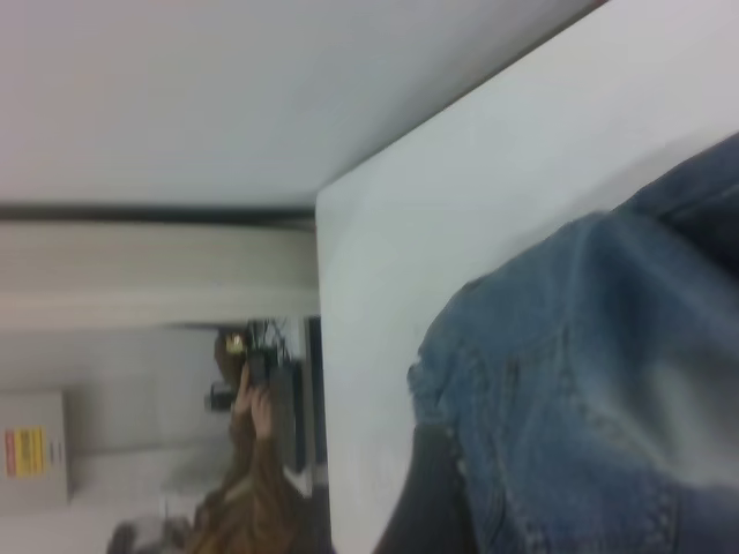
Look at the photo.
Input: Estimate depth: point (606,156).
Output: 36 cm
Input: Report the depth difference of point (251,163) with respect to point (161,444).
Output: -185 cm
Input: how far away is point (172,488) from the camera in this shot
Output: 259 cm
